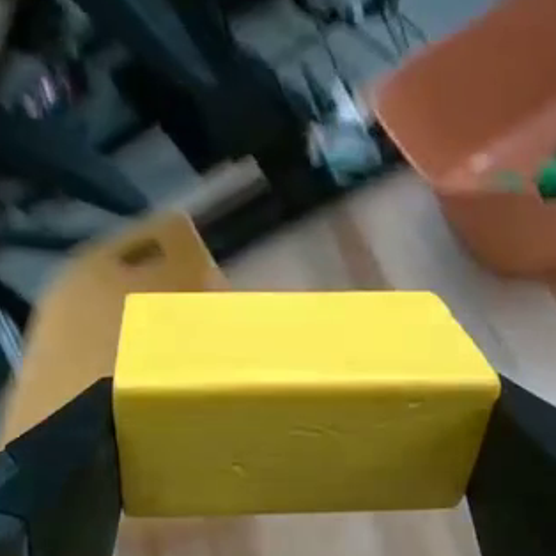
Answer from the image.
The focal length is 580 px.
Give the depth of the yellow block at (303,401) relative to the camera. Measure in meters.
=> ~0.089 m
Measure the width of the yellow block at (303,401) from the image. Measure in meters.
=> ~0.039 m
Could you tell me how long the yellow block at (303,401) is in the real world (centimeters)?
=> ~5.9 cm
